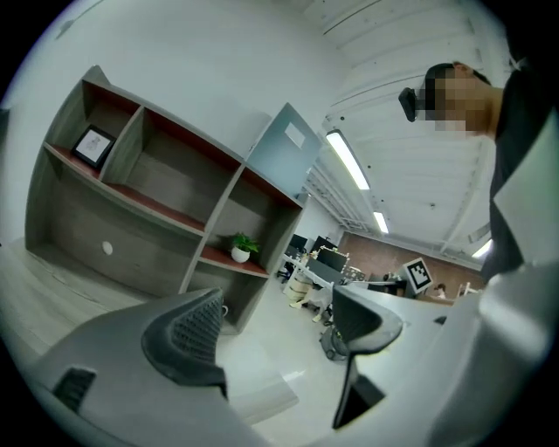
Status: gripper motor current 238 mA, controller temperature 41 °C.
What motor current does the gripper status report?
238 mA
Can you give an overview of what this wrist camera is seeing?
The tilted view shows an indoor room with a wooden shelf unit against a pale wall and gripper fingers in the foreground. A person in dark clothing is at the upper right, and desks and office equipment are visible in the background under ceiling lights.
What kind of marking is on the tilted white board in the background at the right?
It has a black square with a white pattern inside, like a fiducial marker.
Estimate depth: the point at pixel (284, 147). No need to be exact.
44 centimeters
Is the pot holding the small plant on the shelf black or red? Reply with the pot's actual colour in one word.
White
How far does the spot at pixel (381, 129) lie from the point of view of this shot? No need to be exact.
130 centimeters
